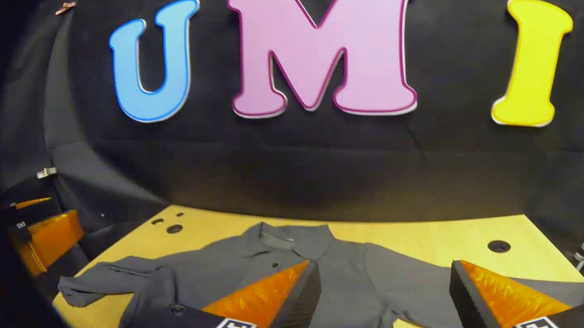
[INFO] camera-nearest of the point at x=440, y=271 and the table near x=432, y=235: the point at x=440, y=271
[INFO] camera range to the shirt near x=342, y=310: 36.0 cm
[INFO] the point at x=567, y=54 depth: 25.6 cm
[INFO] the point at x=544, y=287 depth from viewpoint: 25.3 cm
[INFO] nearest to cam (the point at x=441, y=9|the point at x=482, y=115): the point at x=441, y=9
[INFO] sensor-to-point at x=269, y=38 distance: 43.5 cm
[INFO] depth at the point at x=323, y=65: 43.6 cm
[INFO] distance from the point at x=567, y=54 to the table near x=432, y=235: 56.9 cm
